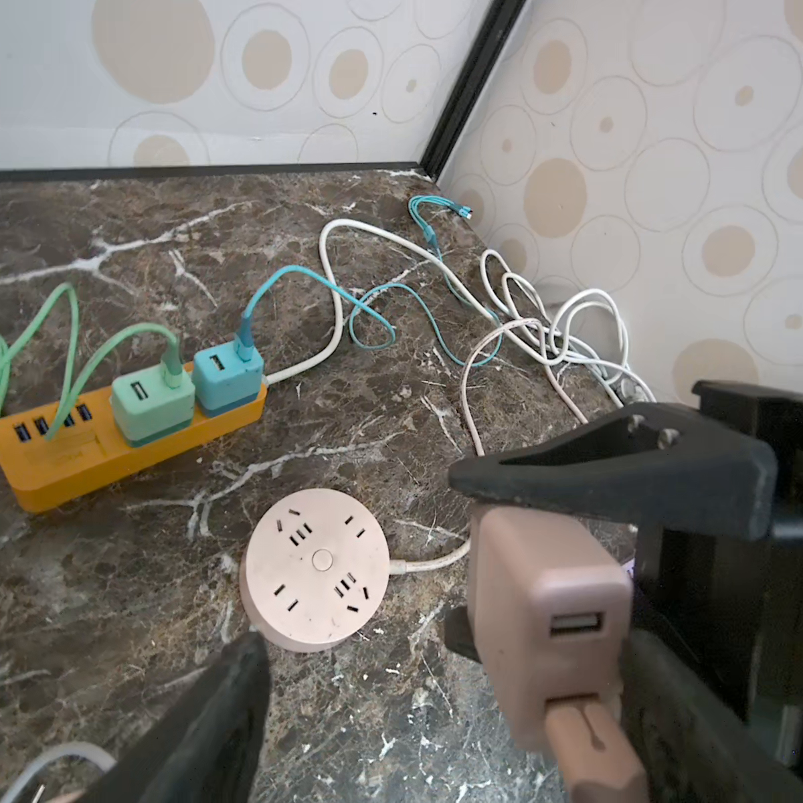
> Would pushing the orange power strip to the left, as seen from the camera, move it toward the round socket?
No
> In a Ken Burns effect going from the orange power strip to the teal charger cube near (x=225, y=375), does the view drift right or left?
Right
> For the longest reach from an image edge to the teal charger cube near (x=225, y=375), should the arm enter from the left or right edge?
Right
